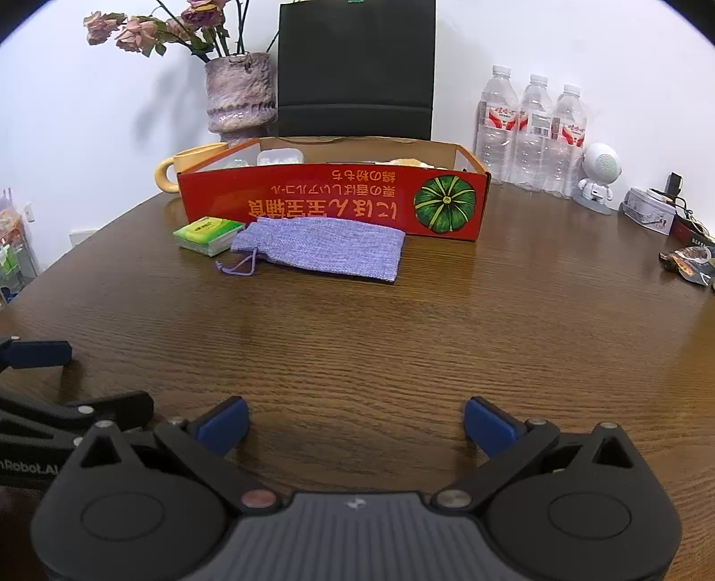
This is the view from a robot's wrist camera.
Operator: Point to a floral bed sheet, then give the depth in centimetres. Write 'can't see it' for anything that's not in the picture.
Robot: can't see it
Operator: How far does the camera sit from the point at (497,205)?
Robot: Roughly 41.9 cm.
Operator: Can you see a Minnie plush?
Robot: No.
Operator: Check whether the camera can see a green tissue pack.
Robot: Yes.
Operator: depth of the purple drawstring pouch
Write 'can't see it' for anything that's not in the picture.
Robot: Roughly 27.0 cm.
